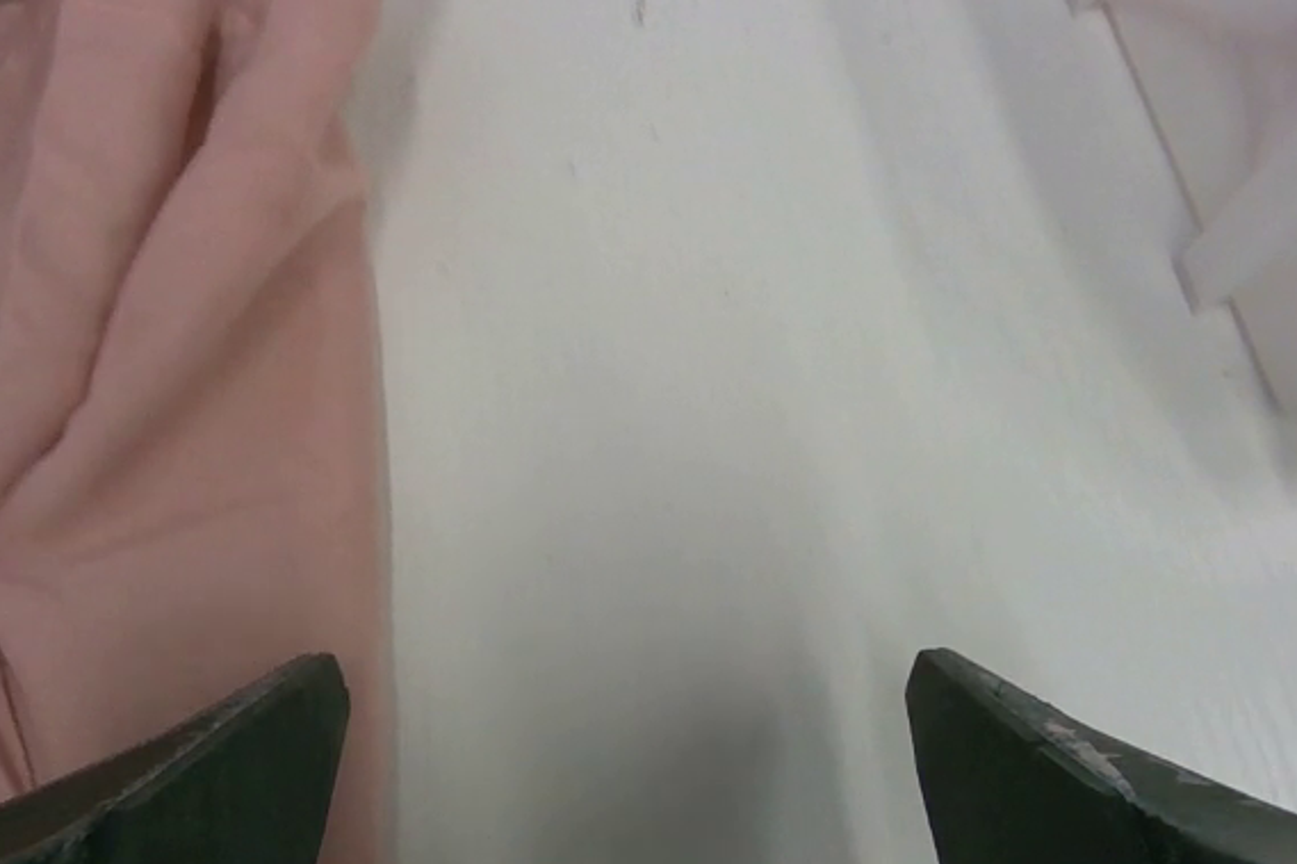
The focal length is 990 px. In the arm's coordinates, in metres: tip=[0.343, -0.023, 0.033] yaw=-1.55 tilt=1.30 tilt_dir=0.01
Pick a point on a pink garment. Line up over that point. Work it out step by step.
Pink garment: pixel (23, 411)
Where the gripper would land: (625, 712)
Offset right in the picture ~ -0.096 m
Offset up in the picture ~ 0.041 m
Picture right, in the arm's axes = (cos(yaw), sin(yaw)) = (cos(-1.55), sin(-1.55)) = (0.021, -1.000)
Picture up, in the arm's axes = (-sin(yaw), cos(yaw)) = (1.000, 0.021)
Move = offset right * picture right + offset up * picture up = -0.096 * (0.021, -1.000) + 0.041 * (1.000, 0.021) = (0.039, 0.097) m
Goal = tip + move = (0.343, -0.023) + (0.039, 0.097) = (0.382, 0.074) m
Length of the move = sqrt(0.039**2 + 0.097**2) = 0.105 m
Lined up before moving (within 0.02 m)? 0.105 >= 0.02, so no
